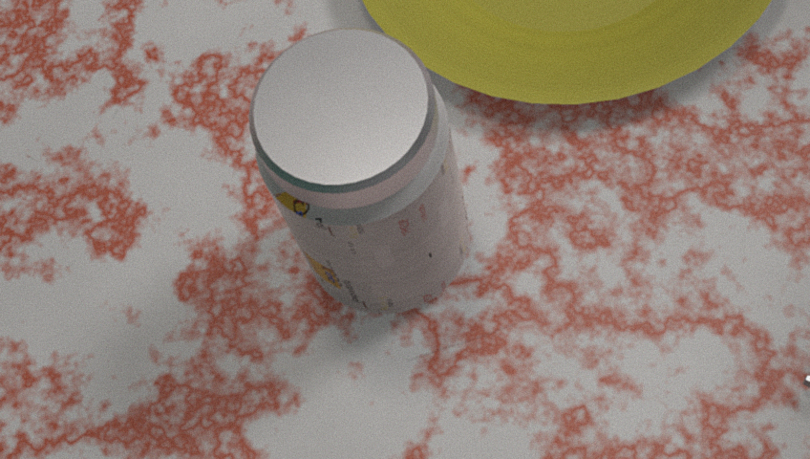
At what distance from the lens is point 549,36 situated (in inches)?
19.23

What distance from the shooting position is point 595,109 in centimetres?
47.9

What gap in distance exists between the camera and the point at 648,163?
467 millimetres

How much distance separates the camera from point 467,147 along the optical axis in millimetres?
480

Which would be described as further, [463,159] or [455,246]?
[463,159]

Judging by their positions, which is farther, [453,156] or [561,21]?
[561,21]

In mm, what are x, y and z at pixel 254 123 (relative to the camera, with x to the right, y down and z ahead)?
(-46, -32, 371)

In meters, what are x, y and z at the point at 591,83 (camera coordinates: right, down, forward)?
(0.072, -0.056, 0.467)

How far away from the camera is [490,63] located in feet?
1.569

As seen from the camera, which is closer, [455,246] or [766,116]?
[455,246]

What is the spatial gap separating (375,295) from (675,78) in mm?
142

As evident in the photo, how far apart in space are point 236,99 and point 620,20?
16.0cm

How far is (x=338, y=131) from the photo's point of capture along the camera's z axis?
36.6cm

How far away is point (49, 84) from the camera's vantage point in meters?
0.517

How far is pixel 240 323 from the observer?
1.516 feet

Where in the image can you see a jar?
(362, 167)

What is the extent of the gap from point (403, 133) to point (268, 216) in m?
0.129

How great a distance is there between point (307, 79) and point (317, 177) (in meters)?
0.034
